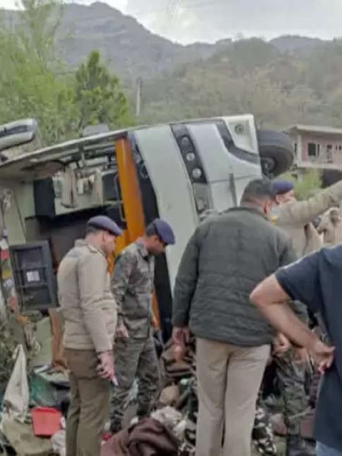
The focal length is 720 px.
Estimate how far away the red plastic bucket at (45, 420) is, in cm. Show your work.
Endpoints: (30, 415), (62, 415)
Actual span ≈ 22.3 cm
Span in pixels = 62 - 30 = 32 px
Depth = focal length * actual span / span in pixels = 720 * 22.3 / 32 = 501.8 cm
